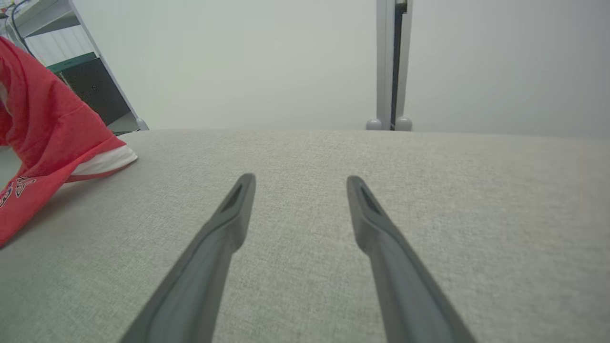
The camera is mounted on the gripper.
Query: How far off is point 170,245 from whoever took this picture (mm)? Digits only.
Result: 197
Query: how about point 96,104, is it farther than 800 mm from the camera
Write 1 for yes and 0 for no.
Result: 1
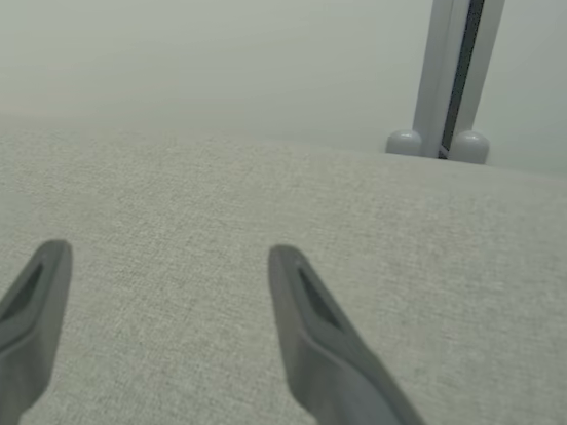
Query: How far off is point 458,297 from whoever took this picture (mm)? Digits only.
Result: 236
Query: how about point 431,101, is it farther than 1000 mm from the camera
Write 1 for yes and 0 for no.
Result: 0
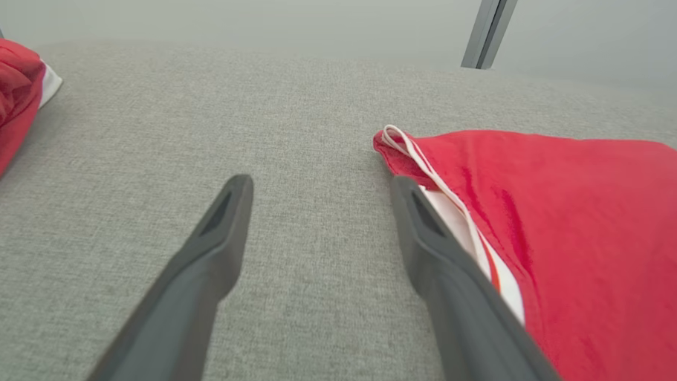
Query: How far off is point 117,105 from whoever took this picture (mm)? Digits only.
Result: 267
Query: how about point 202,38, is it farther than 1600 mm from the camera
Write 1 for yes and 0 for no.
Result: 0
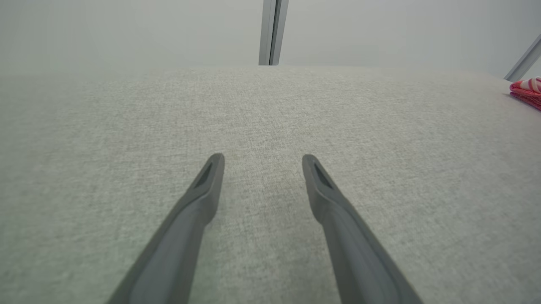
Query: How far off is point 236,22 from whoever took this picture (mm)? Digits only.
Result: 473
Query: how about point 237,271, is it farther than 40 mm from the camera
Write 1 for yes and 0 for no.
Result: 1
